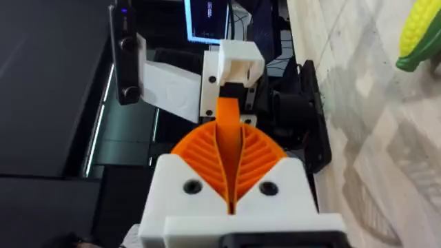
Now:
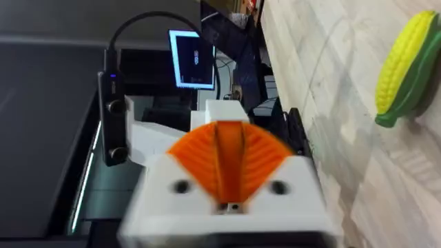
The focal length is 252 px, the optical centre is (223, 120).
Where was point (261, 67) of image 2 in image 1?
[278, 19]
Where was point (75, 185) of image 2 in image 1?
[88, 133]
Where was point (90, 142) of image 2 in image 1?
[101, 95]
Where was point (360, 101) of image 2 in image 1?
[381, 48]
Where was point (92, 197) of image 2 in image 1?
[104, 146]
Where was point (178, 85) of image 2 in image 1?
[189, 38]
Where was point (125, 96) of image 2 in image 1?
[137, 34]
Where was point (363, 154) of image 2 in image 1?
[376, 104]
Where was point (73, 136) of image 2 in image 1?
[84, 85]
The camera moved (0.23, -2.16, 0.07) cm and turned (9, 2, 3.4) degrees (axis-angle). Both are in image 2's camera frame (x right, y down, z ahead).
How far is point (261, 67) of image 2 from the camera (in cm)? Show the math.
Match in image 1: (278, 19)
Lens distortion: small
Without the rotation = (278, 19) rotated by (-9, -2, -3.4) degrees = (262, 60)
Shift in y = 60 − 67 = -7 px, too small to triangulate
Estimated depth ≈ 88.3 cm
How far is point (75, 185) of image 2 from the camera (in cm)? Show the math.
Match in image 1: (88, 133)
Lens distortion: small
Without the rotation = (88, 133) rotated by (-9, -2, -3.4) degrees = (75, 183)
Shift in y = 183 − 185 = -2 px, too small to triangulate
Estimated depth ≈ 225.0 cm
